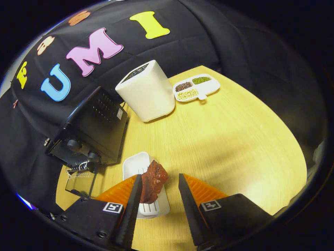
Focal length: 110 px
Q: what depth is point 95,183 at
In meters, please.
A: 0.277 meters
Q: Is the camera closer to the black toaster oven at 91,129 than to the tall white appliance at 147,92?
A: yes
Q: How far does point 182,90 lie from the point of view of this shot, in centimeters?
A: 38.9 centimeters
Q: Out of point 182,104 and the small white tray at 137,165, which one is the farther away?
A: point 182,104
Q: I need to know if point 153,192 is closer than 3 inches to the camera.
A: no
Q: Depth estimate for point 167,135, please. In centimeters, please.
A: 28.9 centimeters
